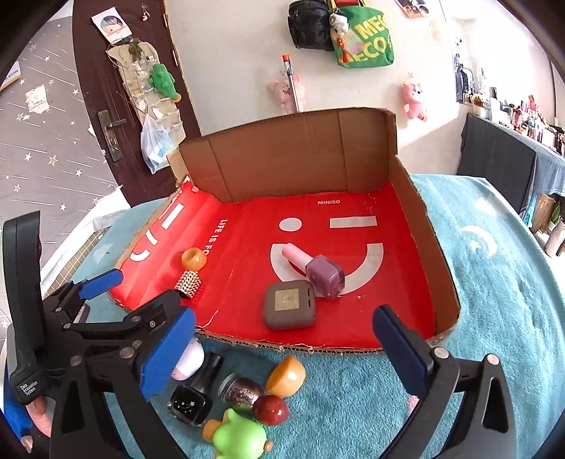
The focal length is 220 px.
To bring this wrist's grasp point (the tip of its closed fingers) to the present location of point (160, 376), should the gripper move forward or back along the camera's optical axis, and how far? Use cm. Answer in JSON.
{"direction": "back", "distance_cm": 6.4}

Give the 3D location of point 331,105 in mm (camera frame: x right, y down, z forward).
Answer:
(288, -831, 1066)

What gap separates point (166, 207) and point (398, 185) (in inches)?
13.91

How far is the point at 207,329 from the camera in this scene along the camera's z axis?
8.07 inches

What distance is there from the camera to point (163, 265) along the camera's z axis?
11.01 inches

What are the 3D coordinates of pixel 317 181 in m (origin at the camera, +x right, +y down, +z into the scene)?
(0.055, -0.103, 0.336)

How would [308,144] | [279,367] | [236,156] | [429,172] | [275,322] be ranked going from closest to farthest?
[279,367] → [275,322] → [308,144] → [236,156] → [429,172]

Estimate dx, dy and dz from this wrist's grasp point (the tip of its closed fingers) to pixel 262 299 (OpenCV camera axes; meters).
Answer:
(-0.022, 0.020, 0.093)

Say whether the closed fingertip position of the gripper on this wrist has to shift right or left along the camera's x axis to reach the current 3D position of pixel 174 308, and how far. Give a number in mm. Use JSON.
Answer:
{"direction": "left", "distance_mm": 85}

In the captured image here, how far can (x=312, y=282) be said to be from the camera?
209 millimetres

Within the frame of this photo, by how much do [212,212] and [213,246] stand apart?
95 millimetres

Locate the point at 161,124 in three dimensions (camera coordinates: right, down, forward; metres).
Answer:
(-0.647, -0.645, 0.886)

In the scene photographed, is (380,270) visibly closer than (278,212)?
Yes

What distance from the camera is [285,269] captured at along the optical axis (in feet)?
0.810

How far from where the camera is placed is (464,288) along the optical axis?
0.170 meters

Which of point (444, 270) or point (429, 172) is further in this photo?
point (429, 172)

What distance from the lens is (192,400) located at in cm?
13.8

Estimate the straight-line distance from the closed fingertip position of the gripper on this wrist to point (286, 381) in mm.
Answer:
62

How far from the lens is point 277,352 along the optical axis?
18.0 centimetres

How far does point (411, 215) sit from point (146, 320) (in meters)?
0.259

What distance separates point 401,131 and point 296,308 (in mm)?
1382

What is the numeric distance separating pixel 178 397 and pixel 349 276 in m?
0.210

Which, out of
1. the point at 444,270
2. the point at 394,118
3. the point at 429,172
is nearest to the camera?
the point at 444,270

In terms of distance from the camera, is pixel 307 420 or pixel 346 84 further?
pixel 346 84

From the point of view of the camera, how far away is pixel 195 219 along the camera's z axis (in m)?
0.347

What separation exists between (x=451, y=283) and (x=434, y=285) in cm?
3.5

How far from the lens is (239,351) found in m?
0.187
